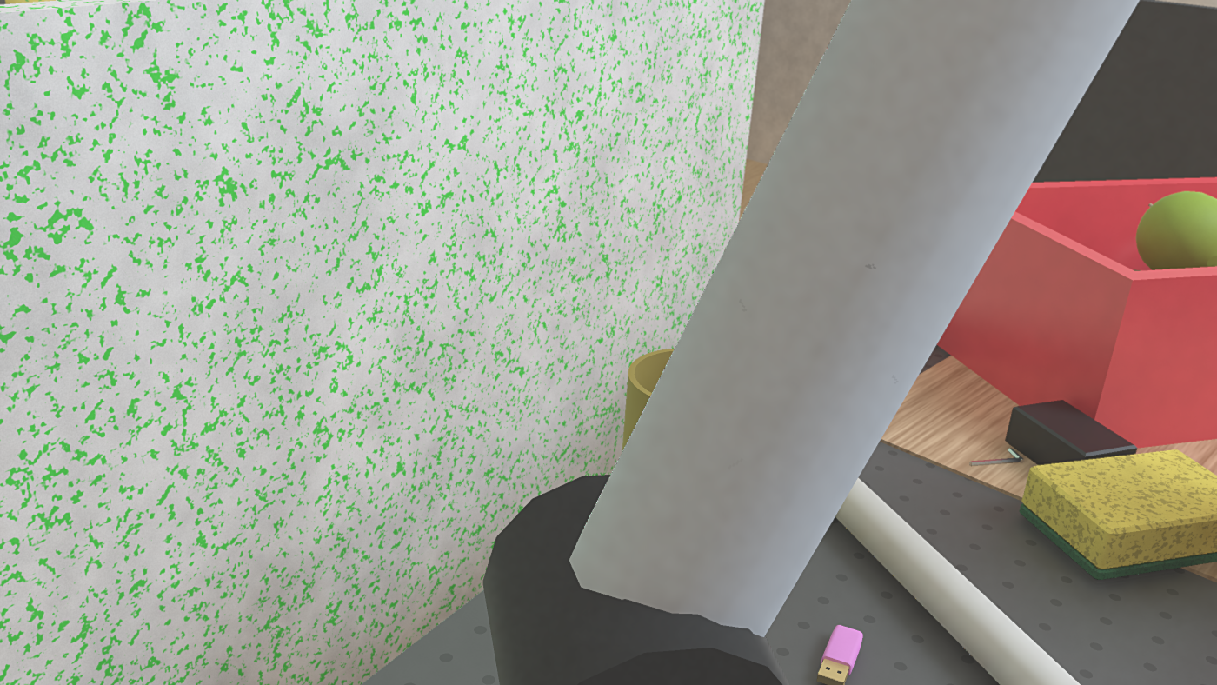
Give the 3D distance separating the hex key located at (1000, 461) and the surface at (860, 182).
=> 52.4 cm
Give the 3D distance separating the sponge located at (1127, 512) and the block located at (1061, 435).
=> 9.3 cm
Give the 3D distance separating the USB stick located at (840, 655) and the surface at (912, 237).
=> 33.6 cm
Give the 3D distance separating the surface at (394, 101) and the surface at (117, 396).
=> 23.7 cm
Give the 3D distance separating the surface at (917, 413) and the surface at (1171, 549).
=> 19.4 cm
